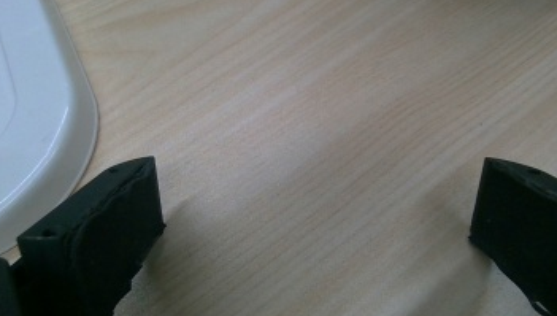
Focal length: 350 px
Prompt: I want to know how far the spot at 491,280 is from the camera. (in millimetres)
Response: 93

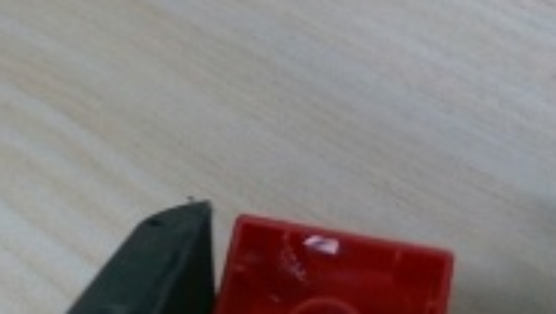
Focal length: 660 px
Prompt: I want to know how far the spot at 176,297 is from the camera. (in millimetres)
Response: 75

